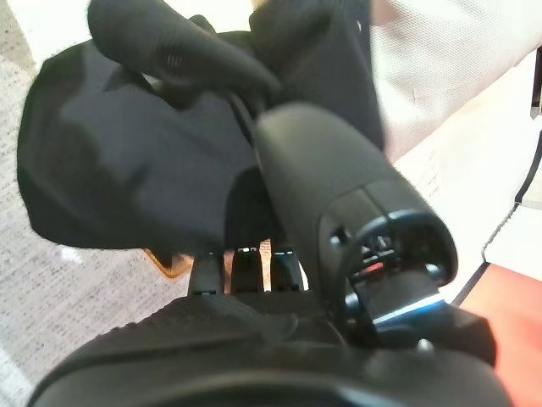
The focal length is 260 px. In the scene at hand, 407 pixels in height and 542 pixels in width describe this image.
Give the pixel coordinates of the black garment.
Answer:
[126, 170]

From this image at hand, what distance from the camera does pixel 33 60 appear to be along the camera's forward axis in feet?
1.609
